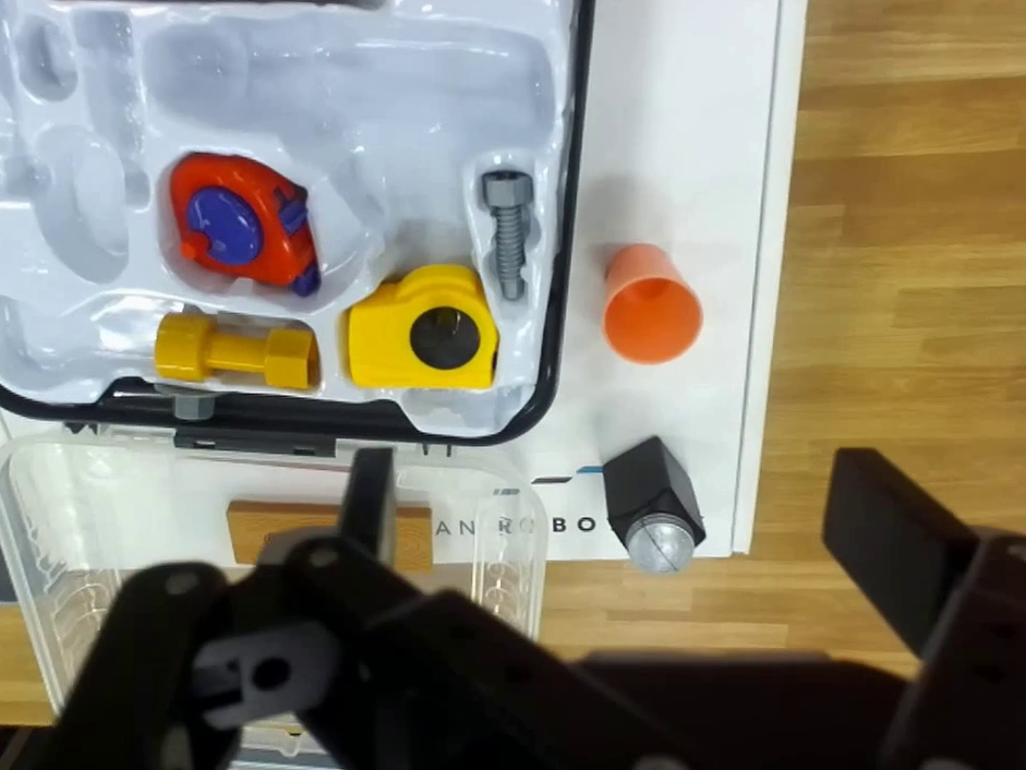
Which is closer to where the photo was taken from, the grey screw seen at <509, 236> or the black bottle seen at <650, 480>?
the grey screw

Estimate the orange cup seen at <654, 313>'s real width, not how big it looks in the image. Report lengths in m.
around 0.040 metres

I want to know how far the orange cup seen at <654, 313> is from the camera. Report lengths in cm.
around 33.9 centimetres

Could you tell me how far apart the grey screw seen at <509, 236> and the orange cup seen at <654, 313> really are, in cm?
around 7.3 centimetres

